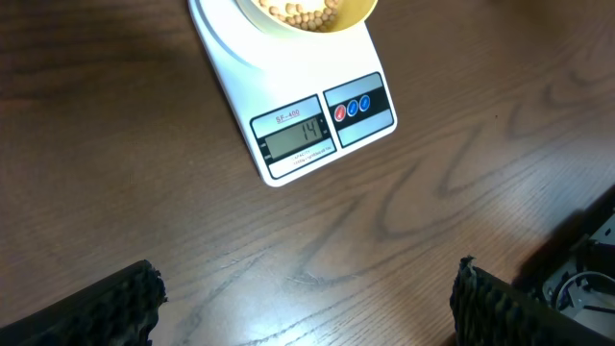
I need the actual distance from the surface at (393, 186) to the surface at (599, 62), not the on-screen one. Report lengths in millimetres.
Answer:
451 mm
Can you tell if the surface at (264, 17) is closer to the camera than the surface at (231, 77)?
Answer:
Yes
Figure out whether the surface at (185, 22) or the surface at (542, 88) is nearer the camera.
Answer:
The surface at (185, 22)
